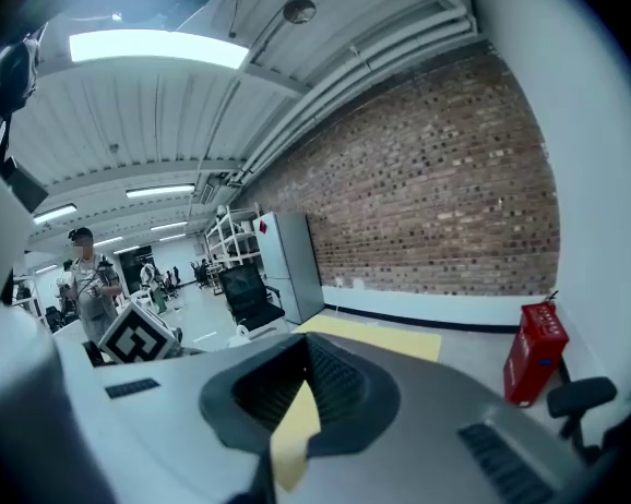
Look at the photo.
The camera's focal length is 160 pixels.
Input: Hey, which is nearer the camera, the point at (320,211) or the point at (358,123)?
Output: point at (358,123)
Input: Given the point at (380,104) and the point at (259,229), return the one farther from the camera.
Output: point at (259,229)
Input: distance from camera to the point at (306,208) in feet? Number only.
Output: 7.3
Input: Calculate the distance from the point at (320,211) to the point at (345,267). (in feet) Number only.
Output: 2.6
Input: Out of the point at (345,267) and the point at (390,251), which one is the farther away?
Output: point at (345,267)
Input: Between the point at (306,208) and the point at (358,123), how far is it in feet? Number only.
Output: 4.0
